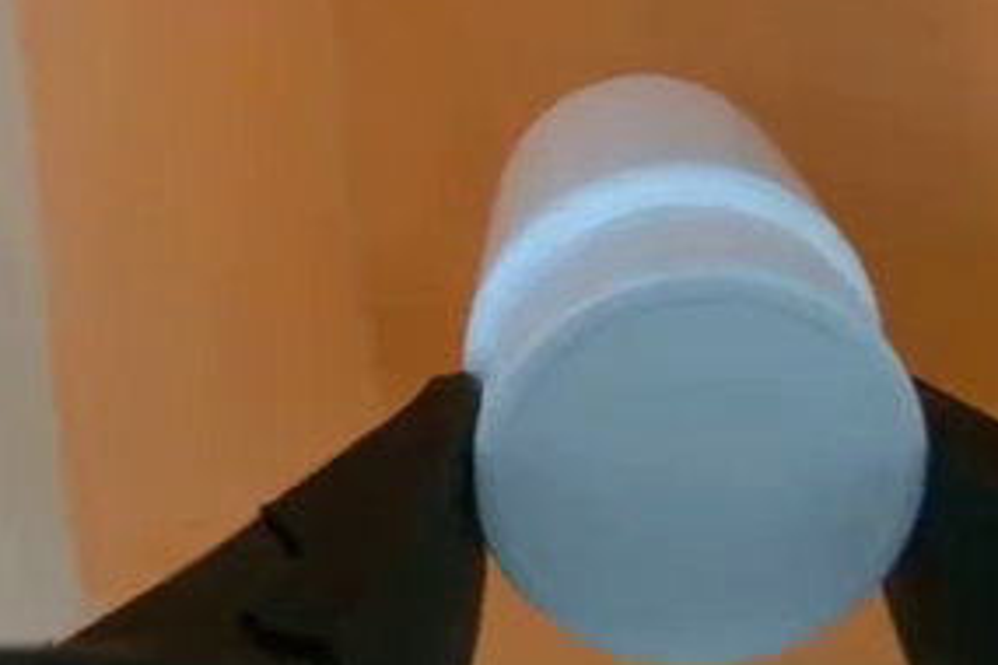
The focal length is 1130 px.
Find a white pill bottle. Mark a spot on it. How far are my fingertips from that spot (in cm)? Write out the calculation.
Where the fingertips would meet: pixel (671, 417), depth: about 10.9 cm
White pill bottle: pixel (688, 414), depth: about 8.7 cm
Forward = object depth - fingertip depth = 8.7 - 10.9 = -2.2 cm
Right of the fingertips: about -0.1 cm
Down from the fingertips: about -0.4 cm
Straight-line distance = sqrt(forward^2 + right^2 + down^2) = sqrt((-2.2)^2 + (-0.1)^2 + (-0.4)^2) = 2.2 cm
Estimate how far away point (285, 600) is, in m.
0.063
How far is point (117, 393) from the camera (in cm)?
18.2
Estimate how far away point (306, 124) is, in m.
0.175
